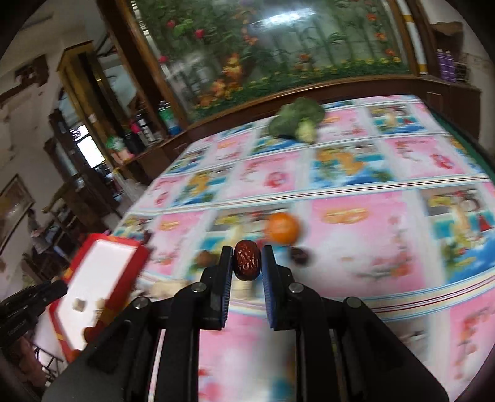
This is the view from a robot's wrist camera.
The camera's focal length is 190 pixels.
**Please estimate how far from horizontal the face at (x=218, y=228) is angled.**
0°.

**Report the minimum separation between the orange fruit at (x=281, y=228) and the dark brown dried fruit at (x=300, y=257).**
0.01 meters.

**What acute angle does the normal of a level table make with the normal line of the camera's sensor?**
55°.

